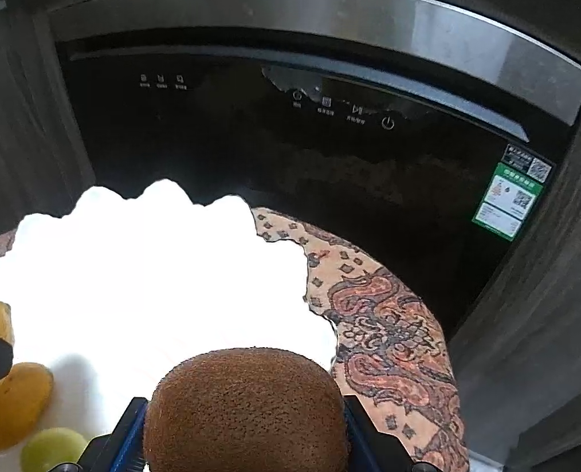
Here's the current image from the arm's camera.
Estimate depth: the point at (x=409, y=78). I need it in centimetres. Round it. approx. 25 cm
How far is the point at (x=15, y=95) from where the picture was taken, in centimetres? Round it. approx. 37 cm
Compared with the point at (x=429, y=241), is the point at (x=259, y=46) closer to the camera? (Y/N) Y
Quick one: depth of the point at (x=192, y=220), in centimetres? Round it. approx. 26 cm
From where this photo was taken, how far away is the point at (x=423, y=338), in centimetres? Round it. approx. 25 cm
Depth reading at the point at (x=531, y=277), in centimetres? Round it. approx. 29 cm
